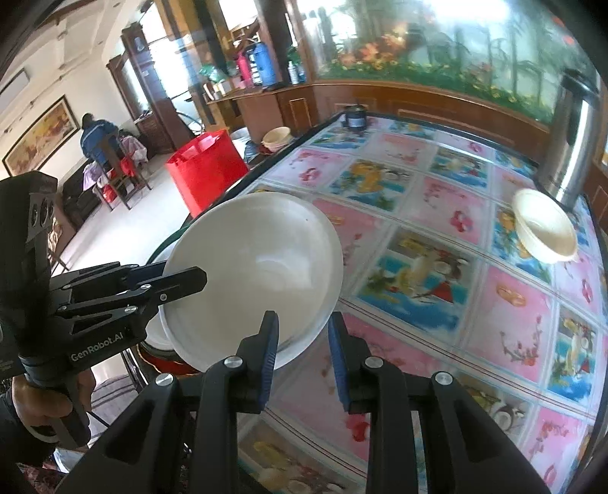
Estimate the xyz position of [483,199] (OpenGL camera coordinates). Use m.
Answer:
(0.314, 0.100, -0.305)

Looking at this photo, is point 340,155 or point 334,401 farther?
point 340,155

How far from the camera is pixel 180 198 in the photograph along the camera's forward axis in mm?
2056

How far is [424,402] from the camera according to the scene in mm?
62

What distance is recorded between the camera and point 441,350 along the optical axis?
7.85 inches

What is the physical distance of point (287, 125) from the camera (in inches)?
55.43

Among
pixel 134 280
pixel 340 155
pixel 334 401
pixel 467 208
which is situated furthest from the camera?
pixel 340 155

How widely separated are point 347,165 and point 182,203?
1985 millimetres

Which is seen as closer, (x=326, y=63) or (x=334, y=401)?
(x=334, y=401)

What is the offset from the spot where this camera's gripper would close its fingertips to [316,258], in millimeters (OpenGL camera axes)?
(9, 36, -29)

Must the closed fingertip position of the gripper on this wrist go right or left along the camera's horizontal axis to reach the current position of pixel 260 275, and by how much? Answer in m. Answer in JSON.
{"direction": "left", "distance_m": 0.035}

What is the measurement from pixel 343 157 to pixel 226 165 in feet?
1.403

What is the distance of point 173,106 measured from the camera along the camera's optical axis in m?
2.662

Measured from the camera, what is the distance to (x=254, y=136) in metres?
1.636

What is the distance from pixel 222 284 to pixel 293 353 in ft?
0.300

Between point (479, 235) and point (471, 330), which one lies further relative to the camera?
point (479, 235)

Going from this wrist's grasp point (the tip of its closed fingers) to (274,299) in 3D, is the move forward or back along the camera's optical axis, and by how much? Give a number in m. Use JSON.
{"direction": "forward", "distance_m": 0.047}

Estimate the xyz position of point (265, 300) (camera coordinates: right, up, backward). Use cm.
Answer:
(-2.8, -3.3, -17.8)

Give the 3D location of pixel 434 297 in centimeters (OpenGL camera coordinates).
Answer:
(15.4, -4.6, -23.7)

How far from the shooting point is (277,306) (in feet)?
0.565

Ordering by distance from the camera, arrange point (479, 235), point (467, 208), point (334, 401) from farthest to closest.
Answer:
point (467, 208)
point (479, 235)
point (334, 401)

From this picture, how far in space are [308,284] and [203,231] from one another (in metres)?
0.092

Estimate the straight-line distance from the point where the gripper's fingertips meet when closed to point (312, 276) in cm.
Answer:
4.3

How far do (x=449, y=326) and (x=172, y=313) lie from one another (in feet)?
0.871

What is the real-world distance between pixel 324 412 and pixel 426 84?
53.75 inches

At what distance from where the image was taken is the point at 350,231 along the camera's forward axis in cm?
32.5

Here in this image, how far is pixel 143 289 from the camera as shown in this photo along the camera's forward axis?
0.384 ft
